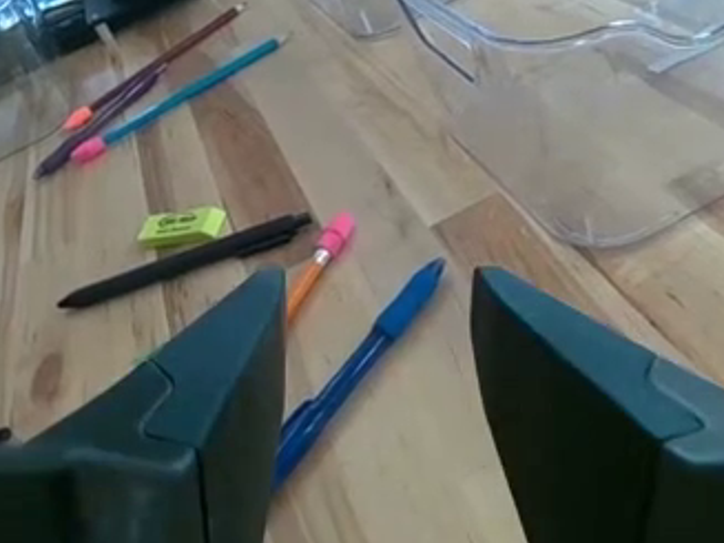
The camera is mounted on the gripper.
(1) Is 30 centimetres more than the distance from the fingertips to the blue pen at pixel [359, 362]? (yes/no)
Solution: Yes.
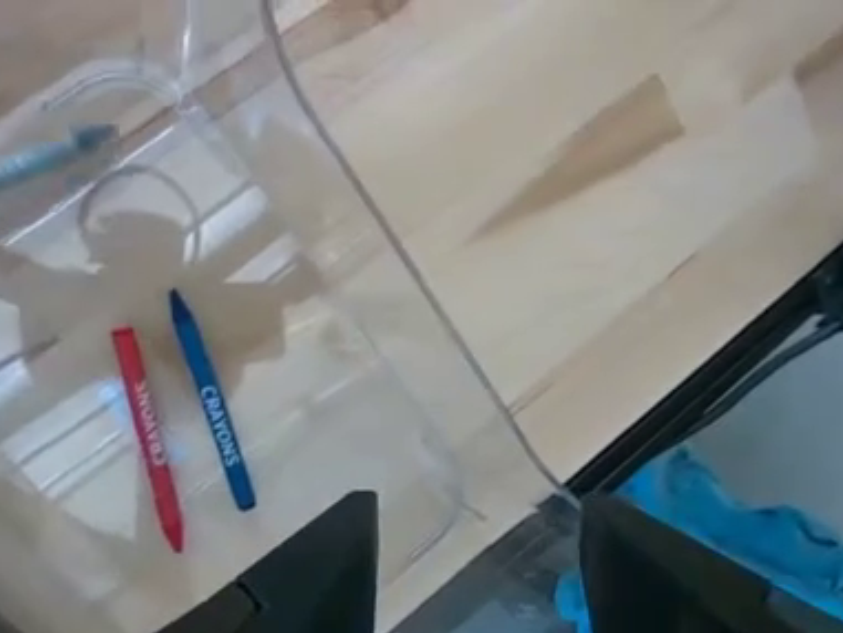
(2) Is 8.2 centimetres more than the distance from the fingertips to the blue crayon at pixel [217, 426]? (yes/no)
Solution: No.
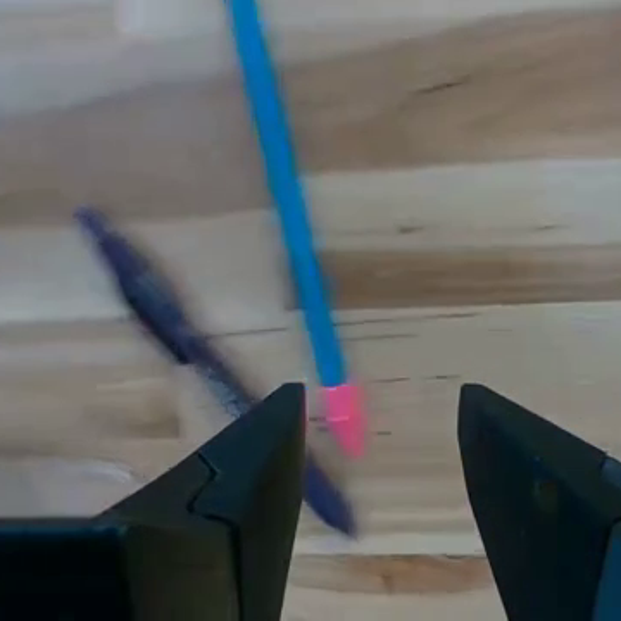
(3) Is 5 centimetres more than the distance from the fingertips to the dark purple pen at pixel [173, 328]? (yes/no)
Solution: No.
